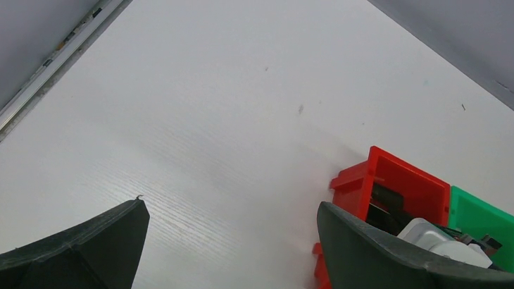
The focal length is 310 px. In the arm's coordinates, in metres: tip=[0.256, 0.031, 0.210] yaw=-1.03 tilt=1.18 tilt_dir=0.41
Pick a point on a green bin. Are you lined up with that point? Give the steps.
Green bin: pixel (478, 218)
Going straight down, the gripper lands at: (184, 235)
Gap right in the image ≈ 0.379 m
Gap up in the image ≈ 0.027 m
Image right, in the arm's axes = (cos(yaw), sin(yaw)) = (cos(-1.03), sin(-1.03)) = (0.515, -0.857)
Image up, in the arm's axes = (-sin(yaw), cos(yaw)) = (0.857, 0.515)
Move = gap right × image right + gap up × image up = 0.379 × (0.515, -0.857) + 0.027 × (0.857, 0.515) = (0.218, -0.311) m
Goal = tip + move = (0.256, 0.031) + (0.218, -0.311) = (0.474, -0.280) m
Distance to move = √(0.218² + (-0.311)²) = 0.380 m
Lined up (within 0.02 m)? 0.380 ≥ 0.02, so no
